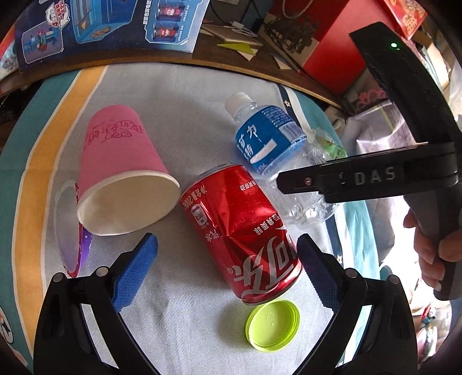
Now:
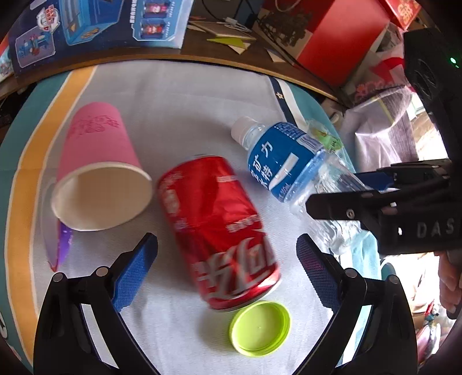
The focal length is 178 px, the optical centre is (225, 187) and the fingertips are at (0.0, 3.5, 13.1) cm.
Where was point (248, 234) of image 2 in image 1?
[272, 233]
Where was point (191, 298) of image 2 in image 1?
[213, 298]
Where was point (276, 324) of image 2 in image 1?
[287, 321]
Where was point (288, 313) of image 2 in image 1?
[298, 310]
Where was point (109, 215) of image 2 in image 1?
[133, 220]
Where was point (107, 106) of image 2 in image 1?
[129, 110]
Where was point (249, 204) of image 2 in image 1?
[270, 205]
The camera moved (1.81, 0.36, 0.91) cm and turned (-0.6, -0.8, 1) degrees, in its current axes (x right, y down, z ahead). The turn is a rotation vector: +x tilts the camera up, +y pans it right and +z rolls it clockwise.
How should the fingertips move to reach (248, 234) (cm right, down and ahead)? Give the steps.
Same point in image 1: (272, 233)
Lens distortion: too large to triangulate
Estimated depth ≈ 10.0 cm
Right of the camera = (x − centre x) × depth ÷ focal length = (248 − 225) × 10.0 ÷ 178 = 1.3 cm
Down from the camera = (y − centre y) × depth ÷ focal length = (234 − 187) × 10.0 ÷ 178 = 2.6 cm
Offset = (right, down, depth) − fingertips = (1.3, 2.6, 10.0) − (0.0, 3.5, 13.1) = (1.3, -0.9, -3.1) cm
Between the fingers? maybe
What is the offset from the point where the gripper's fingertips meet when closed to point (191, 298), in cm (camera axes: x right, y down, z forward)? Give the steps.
Same point in image 1: (213, 298)
Lens distortion: too large to triangulate
Estimated depth ≈ 11.6 cm
Right of the camera ≈ -2.6 cm
Down from the camera ≈ 8.6 cm
Offset = (right, down, depth) − fingertips = (-2.6, 8.6, 11.6) − (0.0, 3.5, 13.1) = (-2.6, 5.1, -1.5) cm
Between the fingers? no
